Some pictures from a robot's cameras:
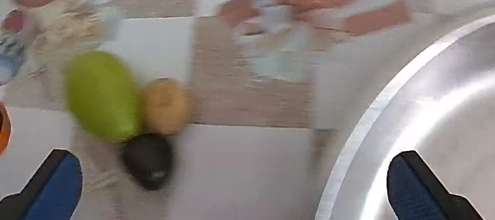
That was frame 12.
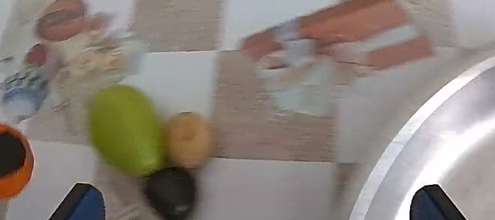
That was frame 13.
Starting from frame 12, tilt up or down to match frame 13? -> Up
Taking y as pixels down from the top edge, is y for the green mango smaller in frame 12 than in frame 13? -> Yes
